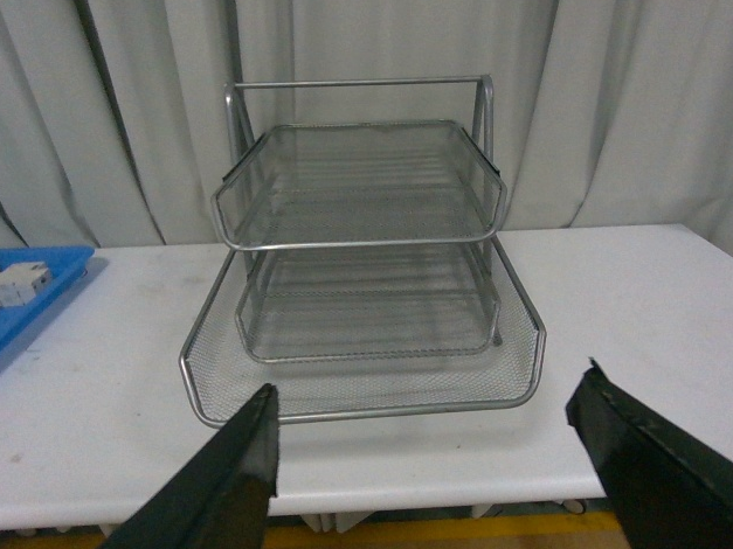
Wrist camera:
Query: Estimate depth: pixel (644,379). Roughly is fine. Tell me briefly.
Result: 0.47 m.
Query: What distance separates pixel (181,36) from the camera? Roughly is fine. Tell me briefly.
Result: Somewhere near 0.58 m.
Query: Which is further into the scene, pixel (258,361) or pixel (725,56)? Tell me briefly.
Result: Pixel (725,56) is the farther one.
Query: Which has more distance from the camera: pixel (631,373) or pixel (46,339)? Tell me briefly.
Result: That would be pixel (46,339).
